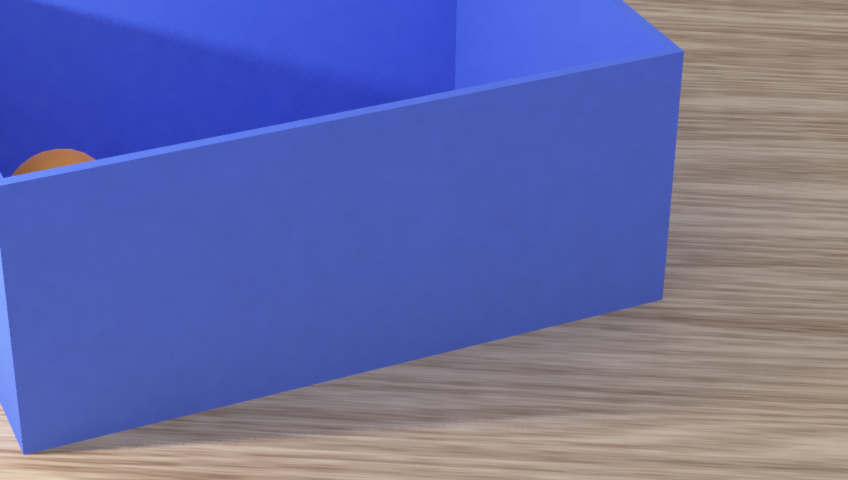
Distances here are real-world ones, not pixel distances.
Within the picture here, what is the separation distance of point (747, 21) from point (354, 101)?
342mm

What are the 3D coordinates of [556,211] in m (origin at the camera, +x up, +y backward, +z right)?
(0.017, -1.201, 0.077)

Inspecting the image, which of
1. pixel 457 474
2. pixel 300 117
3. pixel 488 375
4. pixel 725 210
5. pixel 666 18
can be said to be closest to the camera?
pixel 457 474

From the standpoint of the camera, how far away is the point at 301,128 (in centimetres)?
110.0

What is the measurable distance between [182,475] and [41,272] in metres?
0.136

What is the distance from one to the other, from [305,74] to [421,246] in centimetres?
29.8

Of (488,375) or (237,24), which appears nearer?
(488,375)

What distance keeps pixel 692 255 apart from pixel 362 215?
0.876 ft

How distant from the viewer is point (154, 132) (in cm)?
140.8

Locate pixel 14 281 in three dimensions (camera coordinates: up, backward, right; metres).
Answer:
(-0.022, -1.074, -0.213)

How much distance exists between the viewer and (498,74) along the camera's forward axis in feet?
4.641

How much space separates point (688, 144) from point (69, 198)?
527 millimetres

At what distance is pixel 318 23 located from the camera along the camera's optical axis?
4.653 feet

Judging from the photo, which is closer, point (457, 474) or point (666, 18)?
point (457, 474)

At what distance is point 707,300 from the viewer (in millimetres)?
1270

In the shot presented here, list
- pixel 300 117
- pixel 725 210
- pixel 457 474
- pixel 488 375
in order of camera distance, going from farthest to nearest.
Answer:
pixel 300 117 > pixel 725 210 > pixel 488 375 > pixel 457 474

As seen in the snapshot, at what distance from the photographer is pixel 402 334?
1.199 m

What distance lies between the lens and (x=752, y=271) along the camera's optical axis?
1299mm

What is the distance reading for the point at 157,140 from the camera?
1.412 meters

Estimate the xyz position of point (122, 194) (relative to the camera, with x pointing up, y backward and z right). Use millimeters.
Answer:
(24, -1075, -157)

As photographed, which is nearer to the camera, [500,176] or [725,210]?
[500,176]

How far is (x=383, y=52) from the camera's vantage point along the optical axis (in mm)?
1452

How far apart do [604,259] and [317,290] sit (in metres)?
0.185
